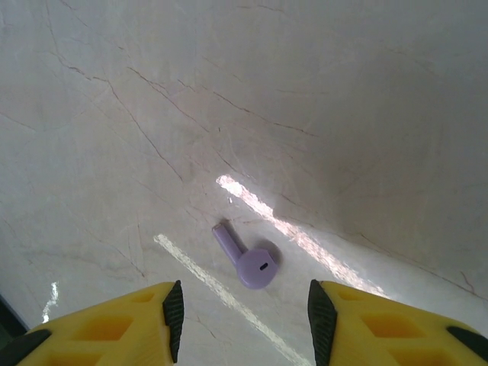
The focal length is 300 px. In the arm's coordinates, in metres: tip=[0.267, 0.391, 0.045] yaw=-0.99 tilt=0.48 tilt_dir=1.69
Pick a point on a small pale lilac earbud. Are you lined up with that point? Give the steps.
Small pale lilac earbud: pixel (255, 264)
Going straight down, the gripper lands at: (279, 251)
Gap right in the picture ≈ -0.008 m
Gap up in the picture ≈ -0.003 m
Picture right, in the arm's axes = (cos(yaw), sin(yaw)) = (cos(-0.99), sin(-0.99)) = (0.549, -0.836)
Picture up, in the arm's axes = (-sin(yaw), cos(yaw)) = (0.836, 0.549)
Move = gap right · picture right + gap up · picture up = -0.008 · (0.549, -0.836) + (-0.003) · (0.836, 0.549) = (-0.007, 0.005) m
Target = tip + move = (0.267, 0.391) + (-0.007, 0.005) = (0.260, 0.396) m
Distance to move = √((-0.007)² + 0.005²) = 0.009 m
Lined up (within 0.02 m)? 0.009 < 0.02, so yes
